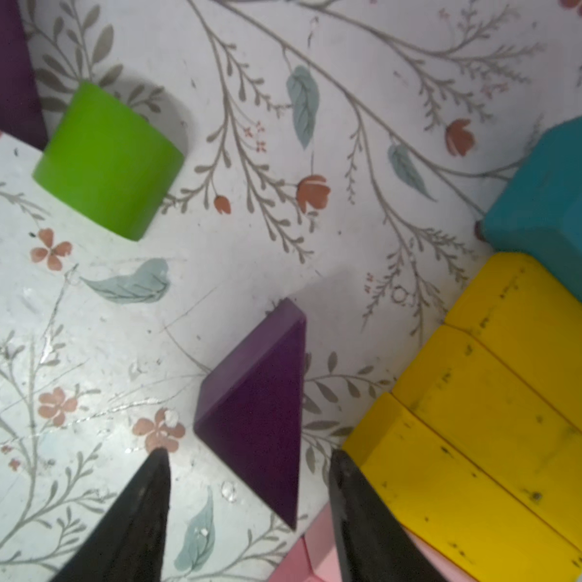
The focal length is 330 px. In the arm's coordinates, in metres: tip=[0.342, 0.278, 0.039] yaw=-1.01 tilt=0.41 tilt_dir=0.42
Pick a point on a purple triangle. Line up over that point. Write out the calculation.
Purple triangle: at (248, 415)
Going straight down, the gripper lands at: (250, 460)
Offset right in the picture: about -0.001 m
Offset up in the picture: about 0.014 m
Picture right, in the arm's axes = (cos(yaw), sin(yaw)) = (cos(-1.01), sin(-1.01)) = (0.532, -0.847)
Picture up, in the arm's axes = (-sin(yaw), cos(yaw)) = (0.847, 0.532)
Move = offset right * picture right + offset up * picture up = -0.001 * (0.532, -0.847) + 0.014 * (0.847, 0.532) = (0.011, 0.008) m
Goal = tip + move = (0.342, 0.278) + (0.011, 0.008) = (0.353, 0.286) m
Length of the move = sqrt(0.011^2 + 0.008^2) = 0.014 m
Already lined up (within 0.02 m)? 0.014 < 0.02, so yes
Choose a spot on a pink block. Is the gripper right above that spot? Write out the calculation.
Pink block: at (293, 564)
Going straight down, the gripper lands at: (250, 460)
Offset right in the picture: about 0.017 m
Offset up in the picture: about -0.045 m
Picture right, in the arm's axes = (cos(yaw), sin(yaw)) = (cos(-1.01), sin(-1.01)) = (0.532, -0.847)
Picture up, in the arm's axes = (-sin(yaw), cos(yaw)) = (0.847, 0.532)
Move = offset right * picture right + offset up * picture up = 0.017 * (0.532, -0.847) + (-0.045) * (0.847, 0.532) = (-0.029, -0.038) m
Goal = tip + move = (0.342, 0.278) + (-0.029, -0.038) = (0.313, 0.240) m
Length of the move = sqrt((-0.029)^2 + (-0.038)^2) = 0.048 m
Lined up (within 0.02 m)? 0.048 >= 0.02, so no
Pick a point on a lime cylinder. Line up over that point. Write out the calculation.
Lime cylinder: at (109, 164)
Going straight down, the gripper lands at: (250, 460)
Offset right in the picture: about -0.040 m
Offset up in the picture: about 0.082 m
Picture right, in the arm's axes = (cos(yaw), sin(yaw)) = (cos(-1.01), sin(-1.01)) = (0.532, -0.847)
Picture up, in the arm's axes = (-sin(yaw), cos(yaw)) = (0.847, 0.532)
Move = offset right * picture right + offset up * picture up = -0.040 * (0.532, -0.847) + 0.082 * (0.847, 0.532) = (0.048, 0.078) m
Goal = tip + move = (0.342, 0.278) + (0.048, 0.078) = (0.390, 0.356) m
Length of the move = sqrt(0.048^2 + 0.078^2) = 0.092 m
Already lined up (within 0.02 m)? 0.092 >= 0.02, so no
